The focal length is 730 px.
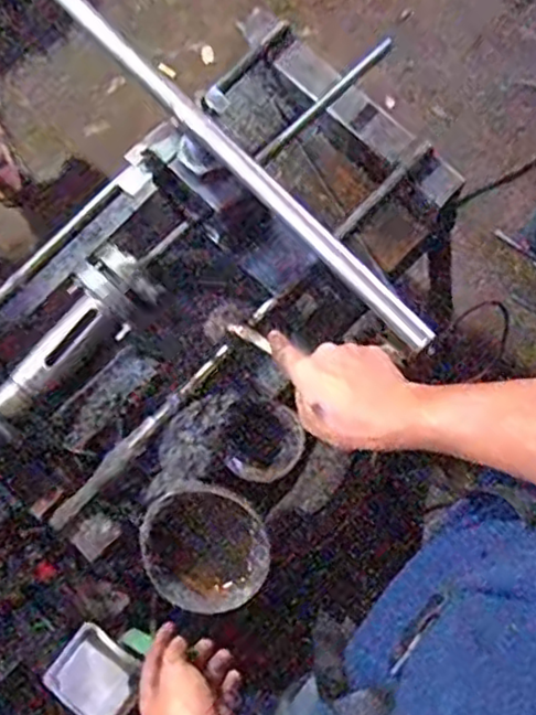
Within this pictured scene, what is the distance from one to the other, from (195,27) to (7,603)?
4.284 ft

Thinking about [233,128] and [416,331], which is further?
[233,128]

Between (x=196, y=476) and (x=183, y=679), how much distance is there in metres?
0.191

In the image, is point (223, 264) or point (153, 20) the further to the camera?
point (153, 20)

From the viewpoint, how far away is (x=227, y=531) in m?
0.711

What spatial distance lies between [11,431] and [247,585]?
266 millimetres

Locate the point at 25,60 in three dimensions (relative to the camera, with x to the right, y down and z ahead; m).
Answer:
(-0.496, -0.610, 1.515)

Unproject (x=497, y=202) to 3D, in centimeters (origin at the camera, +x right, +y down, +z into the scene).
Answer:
(48.3, -32.5, 152.2)

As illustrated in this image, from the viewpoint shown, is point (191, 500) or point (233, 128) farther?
point (233, 128)

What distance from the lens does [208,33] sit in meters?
1.620

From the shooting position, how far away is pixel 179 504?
27.60 inches

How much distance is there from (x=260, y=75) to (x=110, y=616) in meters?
0.603

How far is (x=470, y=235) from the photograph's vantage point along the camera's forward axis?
1.413 meters

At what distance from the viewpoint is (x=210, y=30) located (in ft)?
5.310

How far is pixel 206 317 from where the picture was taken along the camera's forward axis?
0.699 metres

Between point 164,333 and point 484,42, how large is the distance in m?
1.164

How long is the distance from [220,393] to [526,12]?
123.9 cm

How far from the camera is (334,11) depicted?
5.199 ft

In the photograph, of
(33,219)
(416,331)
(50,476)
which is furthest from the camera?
(33,219)

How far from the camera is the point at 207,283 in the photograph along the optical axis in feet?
2.296

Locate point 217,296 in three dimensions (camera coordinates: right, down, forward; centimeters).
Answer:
(-4.8, -5.8, 70.2)

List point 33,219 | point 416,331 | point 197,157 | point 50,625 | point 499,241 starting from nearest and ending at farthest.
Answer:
point 416,331, point 197,157, point 50,625, point 499,241, point 33,219

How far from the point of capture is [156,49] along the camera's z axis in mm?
1591
